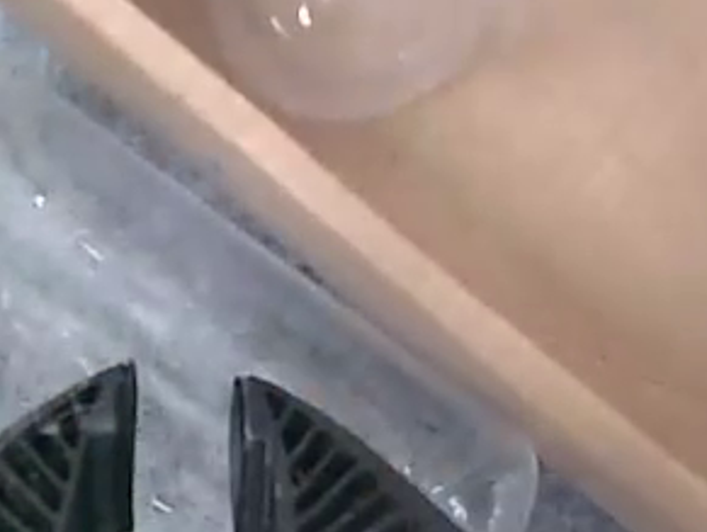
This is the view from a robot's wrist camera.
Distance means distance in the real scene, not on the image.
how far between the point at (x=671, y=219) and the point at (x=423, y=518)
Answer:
10.9 centimeters.
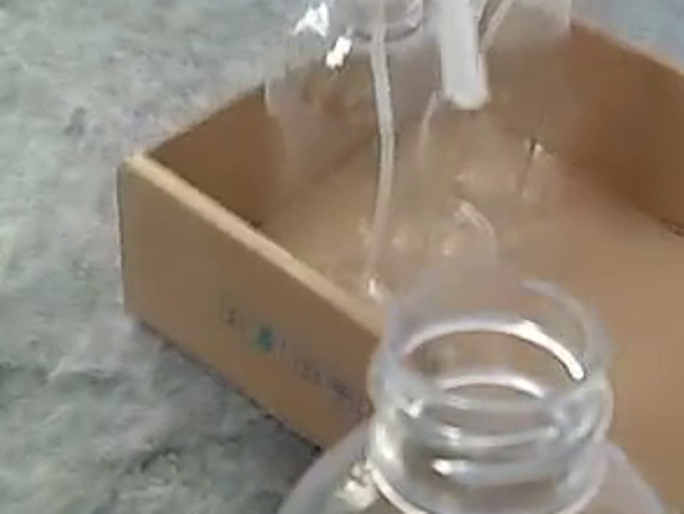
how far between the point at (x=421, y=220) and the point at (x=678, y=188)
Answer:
8.2 centimeters.
